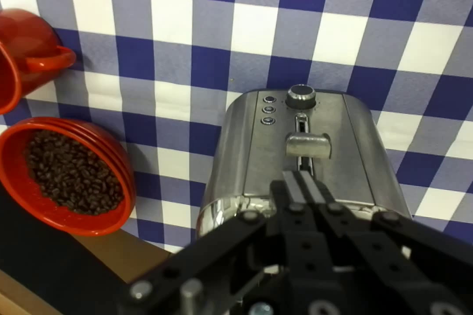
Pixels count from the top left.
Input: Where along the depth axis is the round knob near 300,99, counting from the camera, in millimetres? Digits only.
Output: 279
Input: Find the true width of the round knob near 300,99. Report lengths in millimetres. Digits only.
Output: 24
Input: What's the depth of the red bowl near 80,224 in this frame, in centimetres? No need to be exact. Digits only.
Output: 41
